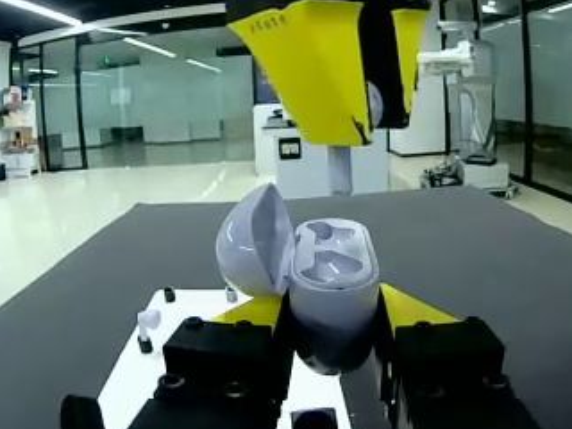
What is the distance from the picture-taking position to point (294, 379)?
23.9 cm

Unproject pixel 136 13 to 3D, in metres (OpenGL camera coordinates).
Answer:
(-2.059, 2.484, -4.143)

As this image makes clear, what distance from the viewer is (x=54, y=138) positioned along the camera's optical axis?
4.777m

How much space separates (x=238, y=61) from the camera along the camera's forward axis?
14.537 ft

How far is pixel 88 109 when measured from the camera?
4679mm

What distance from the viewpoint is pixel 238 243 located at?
109mm

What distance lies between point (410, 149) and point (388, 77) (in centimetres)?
436.1

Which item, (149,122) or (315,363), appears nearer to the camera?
(315,363)

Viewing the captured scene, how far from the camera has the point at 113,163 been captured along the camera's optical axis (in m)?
4.783

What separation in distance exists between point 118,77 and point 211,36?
1433 millimetres

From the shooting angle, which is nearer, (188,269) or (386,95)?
(386,95)

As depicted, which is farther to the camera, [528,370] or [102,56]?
[102,56]

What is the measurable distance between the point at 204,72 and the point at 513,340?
15.737ft

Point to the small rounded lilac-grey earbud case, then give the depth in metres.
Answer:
(308, 272), 0.105 metres

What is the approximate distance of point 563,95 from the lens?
7.456ft

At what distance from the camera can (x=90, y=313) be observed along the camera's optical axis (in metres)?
0.332

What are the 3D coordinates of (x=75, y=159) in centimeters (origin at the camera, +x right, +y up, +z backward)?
(-307.2, 64.0, -482.8)

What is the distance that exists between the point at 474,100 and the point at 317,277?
316.0 cm
